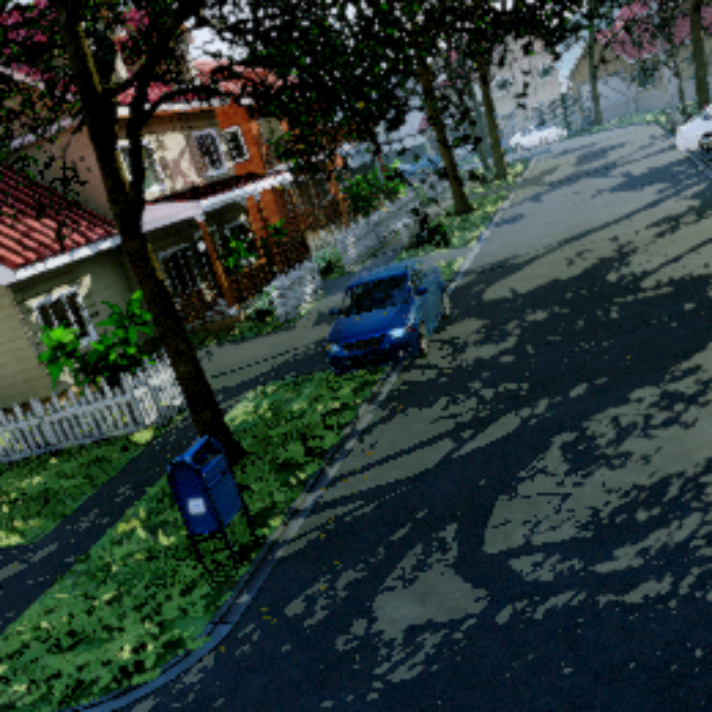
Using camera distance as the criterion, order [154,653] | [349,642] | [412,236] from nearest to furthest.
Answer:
[349,642] < [154,653] < [412,236]

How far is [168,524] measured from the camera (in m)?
11.1

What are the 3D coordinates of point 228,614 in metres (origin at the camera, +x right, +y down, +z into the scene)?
(-1.24, 2.52, 8.15)

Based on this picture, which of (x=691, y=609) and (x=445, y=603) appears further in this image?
(x=445, y=603)

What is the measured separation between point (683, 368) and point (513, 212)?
22.5m

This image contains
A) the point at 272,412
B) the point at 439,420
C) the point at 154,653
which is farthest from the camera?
the point at 272,412

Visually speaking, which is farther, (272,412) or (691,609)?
(272,412)

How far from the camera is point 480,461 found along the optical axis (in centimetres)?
1015

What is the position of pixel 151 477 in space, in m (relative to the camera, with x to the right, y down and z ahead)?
(-3.16, 1.93, 13.29)

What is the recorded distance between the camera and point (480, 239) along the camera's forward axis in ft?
94.5

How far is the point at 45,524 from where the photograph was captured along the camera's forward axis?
12365 millimetres

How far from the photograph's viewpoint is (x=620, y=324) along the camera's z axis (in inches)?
554

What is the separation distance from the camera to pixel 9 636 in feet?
28.9

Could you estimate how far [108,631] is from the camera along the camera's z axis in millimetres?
8557

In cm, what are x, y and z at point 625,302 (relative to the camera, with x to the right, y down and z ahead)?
(454, -79, 1529)

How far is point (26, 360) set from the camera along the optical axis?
20.5m

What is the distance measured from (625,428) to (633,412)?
486mm

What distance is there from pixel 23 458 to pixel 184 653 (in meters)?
10.2

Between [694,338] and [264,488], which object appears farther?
[694,338]

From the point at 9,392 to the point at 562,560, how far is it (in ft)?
55.5

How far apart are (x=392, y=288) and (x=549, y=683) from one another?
13090 millimetres

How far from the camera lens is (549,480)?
356 inches

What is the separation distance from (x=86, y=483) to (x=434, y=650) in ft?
29.2
